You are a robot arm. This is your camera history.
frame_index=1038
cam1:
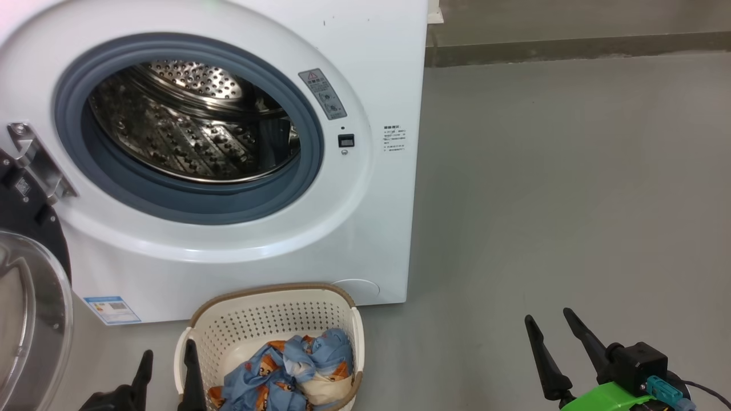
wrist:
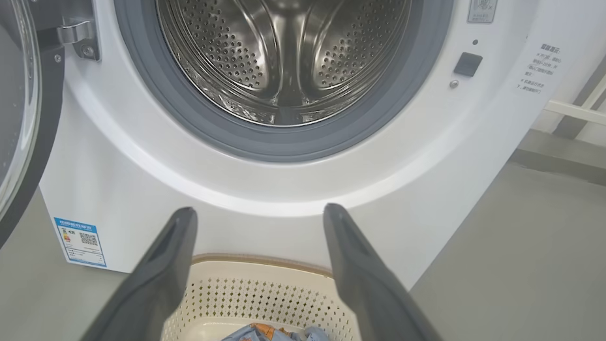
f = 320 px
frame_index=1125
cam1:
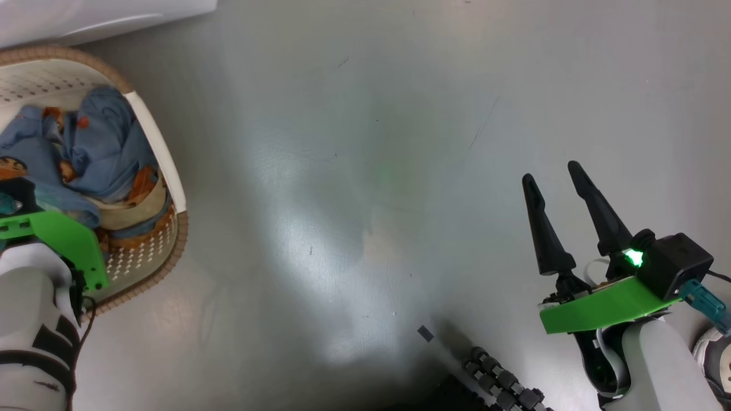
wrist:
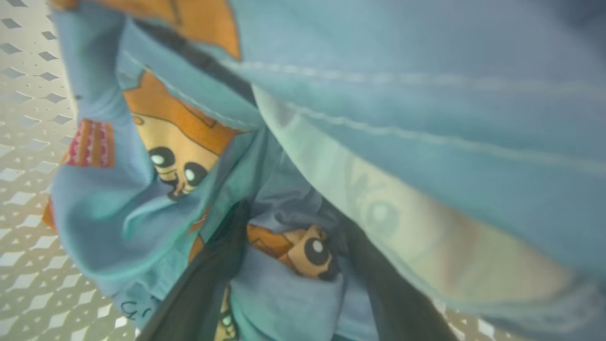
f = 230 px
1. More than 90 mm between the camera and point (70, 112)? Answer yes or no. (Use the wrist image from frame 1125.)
Yes
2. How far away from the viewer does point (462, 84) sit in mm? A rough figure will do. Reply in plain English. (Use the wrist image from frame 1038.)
Close to 345 mm.
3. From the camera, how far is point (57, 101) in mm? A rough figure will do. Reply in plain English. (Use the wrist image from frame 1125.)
That's 126 mm.
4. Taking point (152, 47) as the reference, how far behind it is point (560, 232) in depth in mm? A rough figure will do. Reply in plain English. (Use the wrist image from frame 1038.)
Around 595 mm deeper.
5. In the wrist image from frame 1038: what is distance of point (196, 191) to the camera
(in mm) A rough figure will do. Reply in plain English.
About 414 mm.
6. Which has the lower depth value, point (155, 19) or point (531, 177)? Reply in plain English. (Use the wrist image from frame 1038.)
Point (155, 19) is closest.
